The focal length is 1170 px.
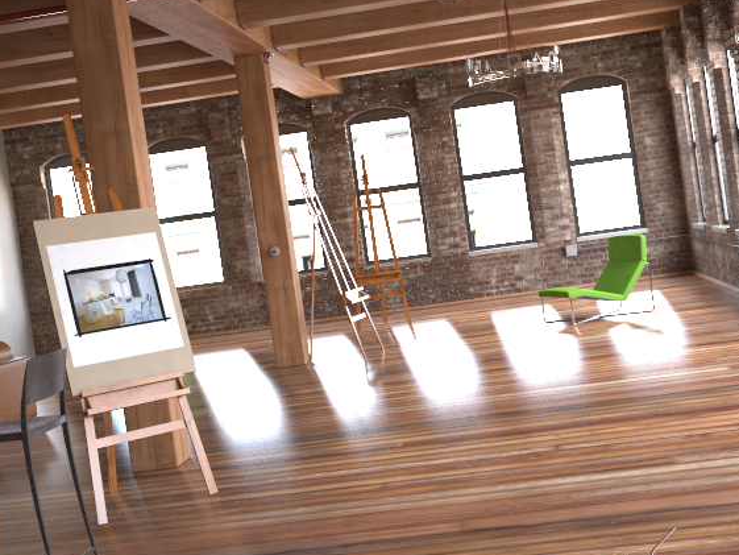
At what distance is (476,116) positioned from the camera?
1611 centimetres

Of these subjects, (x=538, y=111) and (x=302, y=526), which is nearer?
(x=302, y=526)

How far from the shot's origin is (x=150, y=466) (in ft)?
23.5

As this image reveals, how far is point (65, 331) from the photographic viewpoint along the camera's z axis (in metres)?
6.09

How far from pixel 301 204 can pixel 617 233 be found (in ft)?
14.5

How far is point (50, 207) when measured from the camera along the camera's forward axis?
665 inches

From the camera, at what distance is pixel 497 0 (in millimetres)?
5786

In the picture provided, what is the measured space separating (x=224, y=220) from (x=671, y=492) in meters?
12.1

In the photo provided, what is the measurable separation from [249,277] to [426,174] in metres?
2.87

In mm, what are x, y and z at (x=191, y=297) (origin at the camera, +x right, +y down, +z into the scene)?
(-2514, 275, 16589)

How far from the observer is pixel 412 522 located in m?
5.12

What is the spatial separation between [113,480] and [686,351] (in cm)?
449

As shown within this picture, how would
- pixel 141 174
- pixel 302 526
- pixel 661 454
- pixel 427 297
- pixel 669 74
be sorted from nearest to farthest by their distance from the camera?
pixel 302 526, pixel 661 454, pixel 141 174, pixel 669 74, pixel 427 297

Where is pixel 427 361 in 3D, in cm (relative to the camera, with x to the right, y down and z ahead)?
(52, 75, 1041)

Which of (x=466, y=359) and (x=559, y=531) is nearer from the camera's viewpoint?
(x=559, y=531)

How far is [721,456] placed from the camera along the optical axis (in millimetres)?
5493

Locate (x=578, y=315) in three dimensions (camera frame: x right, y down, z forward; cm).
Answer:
(223, 40, 1243)

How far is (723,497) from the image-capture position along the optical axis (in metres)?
4.81

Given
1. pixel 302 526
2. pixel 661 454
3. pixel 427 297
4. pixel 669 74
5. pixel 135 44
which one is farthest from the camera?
pixel 427 297

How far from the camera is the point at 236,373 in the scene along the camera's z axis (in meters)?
11.6

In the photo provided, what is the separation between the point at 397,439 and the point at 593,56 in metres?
9.90

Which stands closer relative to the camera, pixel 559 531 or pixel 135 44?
pixel 559 531

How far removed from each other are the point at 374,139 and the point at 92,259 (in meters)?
10.3
